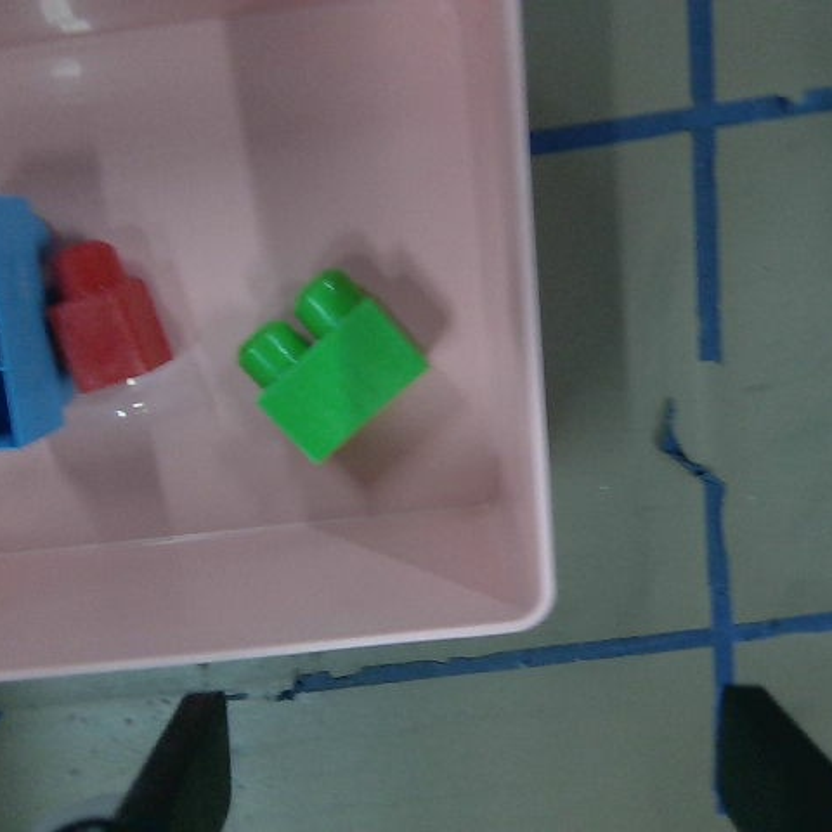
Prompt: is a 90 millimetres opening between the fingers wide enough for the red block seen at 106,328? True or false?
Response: True

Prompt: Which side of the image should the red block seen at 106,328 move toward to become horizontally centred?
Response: right

